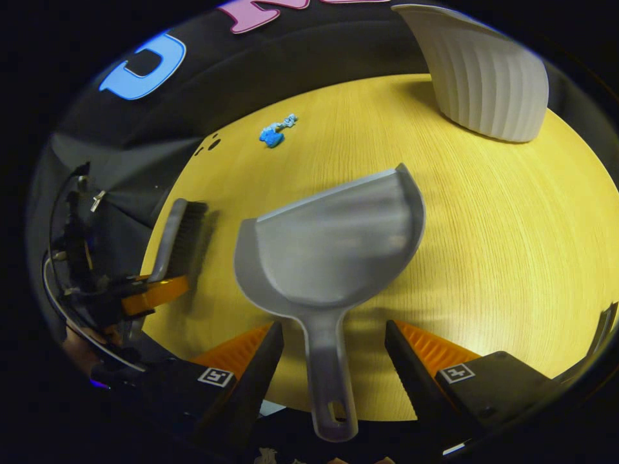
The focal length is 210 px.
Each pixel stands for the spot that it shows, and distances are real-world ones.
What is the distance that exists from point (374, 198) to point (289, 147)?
8.09 inches

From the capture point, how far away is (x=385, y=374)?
4.96 inches

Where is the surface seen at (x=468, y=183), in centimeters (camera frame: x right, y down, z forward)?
(17.0, -6.2, 16.9)

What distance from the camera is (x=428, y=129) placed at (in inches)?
8.89

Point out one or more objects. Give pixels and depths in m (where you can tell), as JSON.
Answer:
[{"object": "trash", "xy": [273, 133], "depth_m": 0.345}, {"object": "dustpan", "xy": [334, 245], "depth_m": 0.202}, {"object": "bin", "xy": [482, 84]}, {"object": "broom", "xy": [179, 238]}]

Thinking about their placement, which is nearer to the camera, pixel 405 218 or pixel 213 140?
pixel 405 218

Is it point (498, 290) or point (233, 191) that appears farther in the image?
point (233, 191)

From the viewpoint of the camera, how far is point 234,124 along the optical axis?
1.785 feet

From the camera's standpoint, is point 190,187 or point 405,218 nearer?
point 405,218

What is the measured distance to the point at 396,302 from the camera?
0.154 m

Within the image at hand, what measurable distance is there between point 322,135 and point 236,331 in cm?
34.8

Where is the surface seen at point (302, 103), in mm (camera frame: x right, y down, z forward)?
(-27, -363, 422)

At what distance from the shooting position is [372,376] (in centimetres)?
13.0

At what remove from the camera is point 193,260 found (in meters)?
0.304

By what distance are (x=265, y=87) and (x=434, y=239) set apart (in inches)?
23.12

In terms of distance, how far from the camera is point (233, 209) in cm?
31.2

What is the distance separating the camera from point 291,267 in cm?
21.2

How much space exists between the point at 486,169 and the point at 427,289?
6.97 inches
